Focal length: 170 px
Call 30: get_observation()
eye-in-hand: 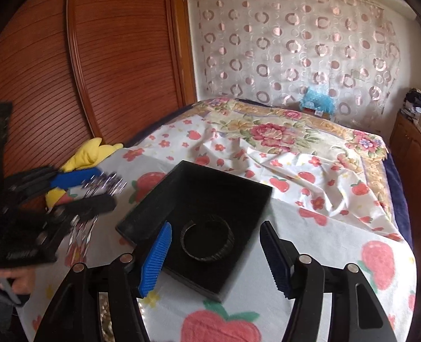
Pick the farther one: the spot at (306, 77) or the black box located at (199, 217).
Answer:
The spot at (306, 77)
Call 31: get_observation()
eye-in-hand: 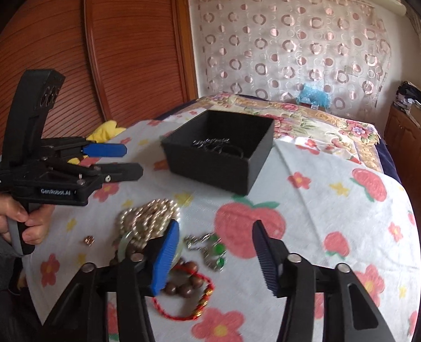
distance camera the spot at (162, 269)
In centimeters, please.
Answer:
7.8cm
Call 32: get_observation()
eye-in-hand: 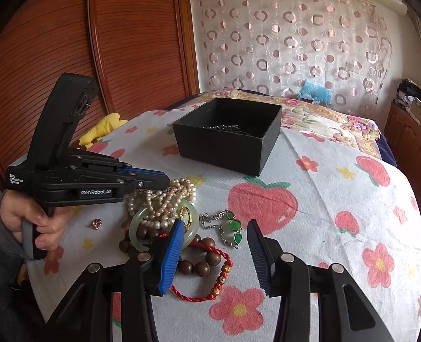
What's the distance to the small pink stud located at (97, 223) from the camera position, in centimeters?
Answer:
17.6cm
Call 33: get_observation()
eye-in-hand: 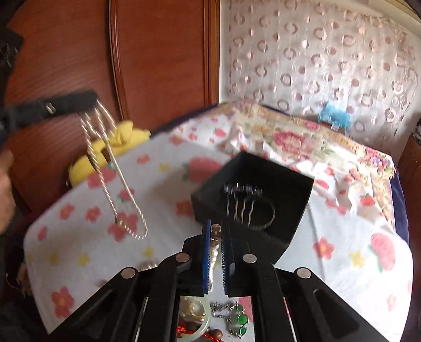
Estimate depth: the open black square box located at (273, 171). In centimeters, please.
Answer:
26.0cm
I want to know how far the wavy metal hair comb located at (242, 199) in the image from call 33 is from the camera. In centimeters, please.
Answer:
25.9cm
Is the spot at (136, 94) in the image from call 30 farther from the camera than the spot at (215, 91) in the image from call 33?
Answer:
No
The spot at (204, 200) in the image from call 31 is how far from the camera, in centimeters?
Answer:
21.5cm
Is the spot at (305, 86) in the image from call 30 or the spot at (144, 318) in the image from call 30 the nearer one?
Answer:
The spot at (144, 318) in the image from call 30
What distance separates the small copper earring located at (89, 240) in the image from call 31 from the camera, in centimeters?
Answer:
17.3cm
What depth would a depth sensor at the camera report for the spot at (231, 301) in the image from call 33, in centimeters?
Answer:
15.3cm
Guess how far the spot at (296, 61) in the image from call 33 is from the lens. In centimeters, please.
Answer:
143.1cm
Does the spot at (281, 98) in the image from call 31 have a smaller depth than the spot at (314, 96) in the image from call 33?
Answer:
No
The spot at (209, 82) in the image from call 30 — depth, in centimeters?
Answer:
202.6cm
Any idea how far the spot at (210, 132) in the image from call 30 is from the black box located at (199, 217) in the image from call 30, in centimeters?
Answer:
74.6cm
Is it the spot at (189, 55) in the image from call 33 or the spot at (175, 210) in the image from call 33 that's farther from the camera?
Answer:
The spot at (189, 55) in the image from call 33
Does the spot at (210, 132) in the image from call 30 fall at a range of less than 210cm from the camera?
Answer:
Yes
